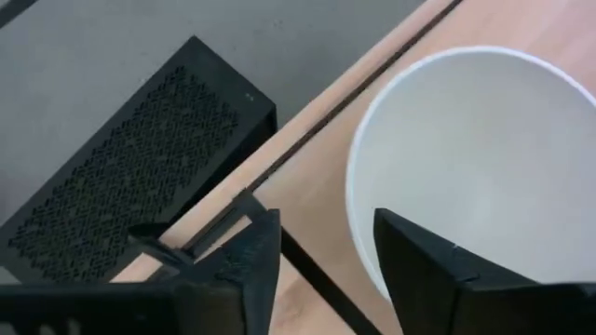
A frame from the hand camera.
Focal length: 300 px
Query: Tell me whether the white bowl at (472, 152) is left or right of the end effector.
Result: Right.
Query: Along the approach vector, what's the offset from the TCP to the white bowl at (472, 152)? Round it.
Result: ~9 centimetres.
